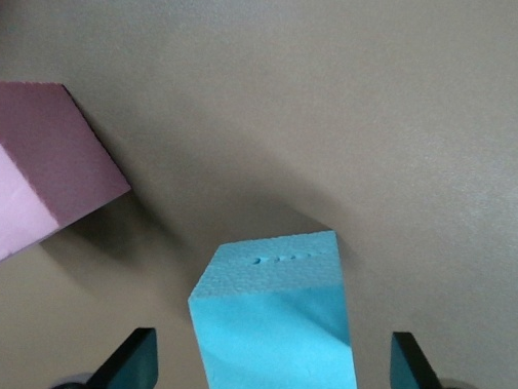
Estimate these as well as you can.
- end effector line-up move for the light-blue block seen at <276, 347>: Right by 0.1 inches / up by 0.3 inches
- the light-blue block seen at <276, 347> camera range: 6.0 inches
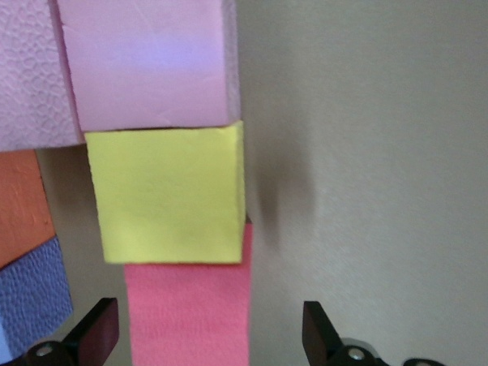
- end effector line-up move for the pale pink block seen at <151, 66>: Left by 0.7 inches / up by 4.5 inches
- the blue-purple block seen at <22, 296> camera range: 7.0 inches
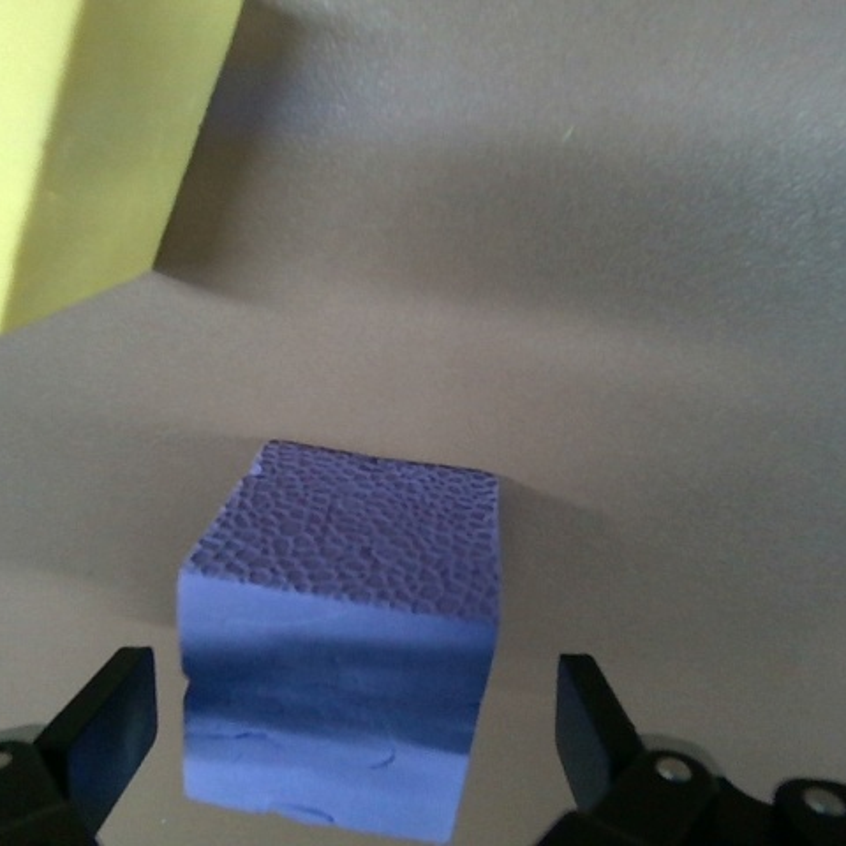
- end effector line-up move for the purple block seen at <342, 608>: Left by 0.0 inches / up by 1.3 inches
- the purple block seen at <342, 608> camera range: 5.0 inches
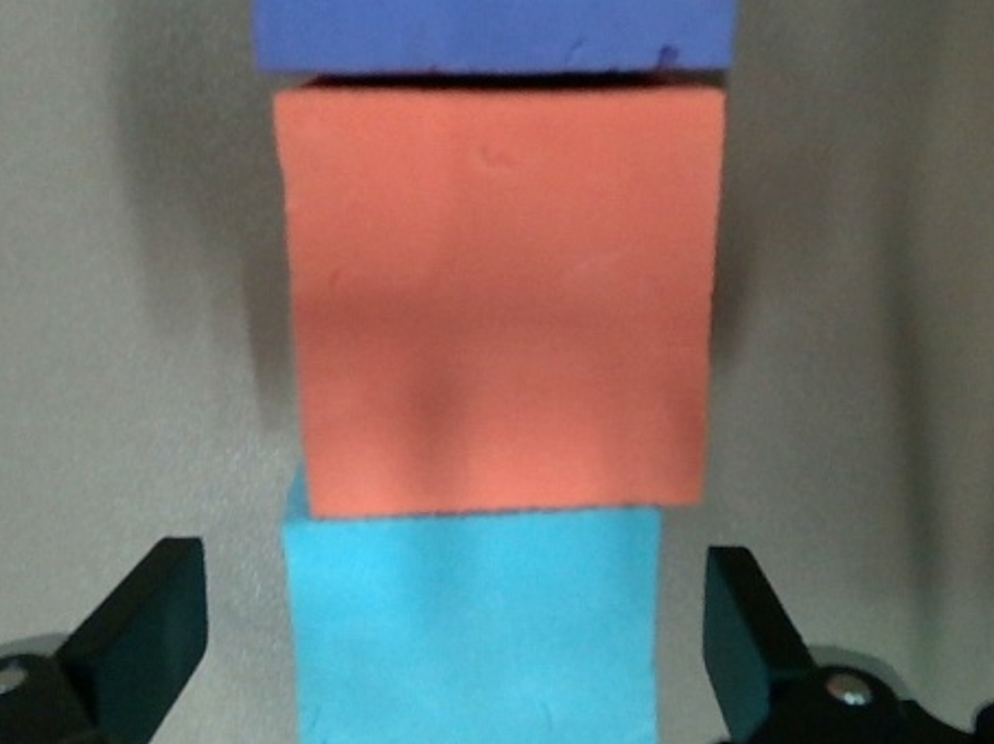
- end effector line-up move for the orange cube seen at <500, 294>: Right by 0.4 inches / up by 2.5 inches
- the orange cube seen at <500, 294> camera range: 4.7 inches
